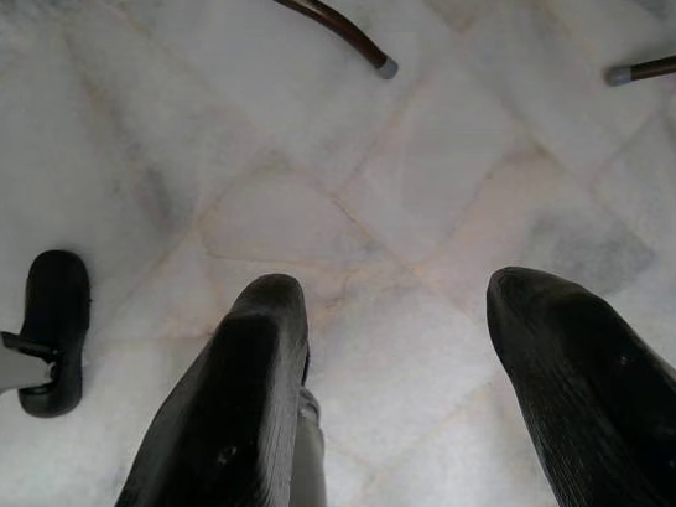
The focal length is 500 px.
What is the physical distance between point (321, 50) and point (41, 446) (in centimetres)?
62.0

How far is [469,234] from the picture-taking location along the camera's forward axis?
0.68m

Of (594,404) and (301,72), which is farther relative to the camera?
(301,72)

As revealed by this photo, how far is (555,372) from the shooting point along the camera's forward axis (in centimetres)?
7.2

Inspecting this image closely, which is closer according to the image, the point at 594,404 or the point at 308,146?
the point at 594,404

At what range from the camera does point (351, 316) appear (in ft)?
2.17

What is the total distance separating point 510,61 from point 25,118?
25.92 inches

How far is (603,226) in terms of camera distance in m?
0.70

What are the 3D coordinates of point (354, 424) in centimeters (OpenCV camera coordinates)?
(2.1, 22.0, 65.0)

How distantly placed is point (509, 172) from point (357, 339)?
0.31 metres

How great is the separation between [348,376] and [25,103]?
0.54 metres

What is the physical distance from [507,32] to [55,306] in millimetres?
701

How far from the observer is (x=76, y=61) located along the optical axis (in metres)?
0.66

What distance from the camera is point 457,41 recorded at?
713mm

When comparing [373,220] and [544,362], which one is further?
[373,220]

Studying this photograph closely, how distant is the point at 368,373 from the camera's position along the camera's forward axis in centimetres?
65.6

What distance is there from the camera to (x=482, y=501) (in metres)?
0.66

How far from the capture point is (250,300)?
8.4 cm

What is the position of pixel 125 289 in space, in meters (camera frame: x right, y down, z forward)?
(-0.269, 0.046, 0.642)

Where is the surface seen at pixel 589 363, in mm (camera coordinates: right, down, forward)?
(33, 14, 65)

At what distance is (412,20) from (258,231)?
36.9 cm
